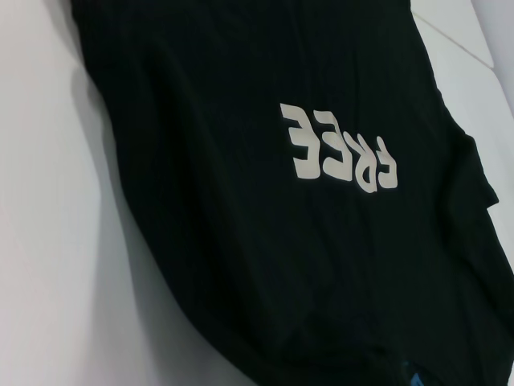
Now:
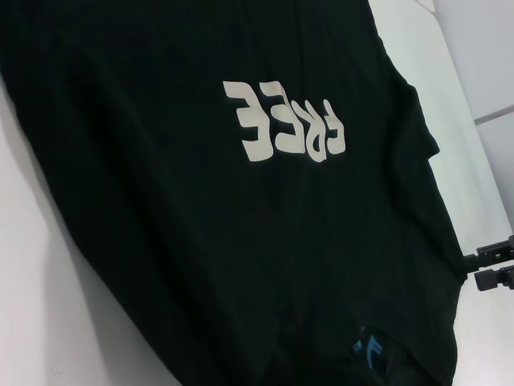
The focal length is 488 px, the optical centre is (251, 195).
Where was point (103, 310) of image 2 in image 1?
[184, 361]
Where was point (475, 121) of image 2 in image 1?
out of view
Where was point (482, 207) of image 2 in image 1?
out of view
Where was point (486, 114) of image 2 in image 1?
out of view
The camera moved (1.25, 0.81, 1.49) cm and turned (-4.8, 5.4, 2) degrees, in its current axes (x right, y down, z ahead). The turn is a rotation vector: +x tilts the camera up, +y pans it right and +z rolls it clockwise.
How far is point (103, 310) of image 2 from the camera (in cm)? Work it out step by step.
Match in image 1: (184, 361)
Lens distortion: small
Without the rotation = (184, 361) rotated by (4.8, -5.4, -2) degrees = (144, 322)
Parallax in x = 144 - 103 = 41 px
Pixels from centre = 144 - 251 = -107 px
Depth = (focal length * move right - pixels from centre * move ahead) / parallax = (488 * 1.25 - (-107) * 1.49) / 41 = (610 - (-159.43)) / 41 = 769.43 / 41 = 18.8 cm
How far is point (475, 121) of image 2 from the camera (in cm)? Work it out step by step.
Match in image 1: out of view, so can't triangulate
Estimated depth ~ 85.5 cm
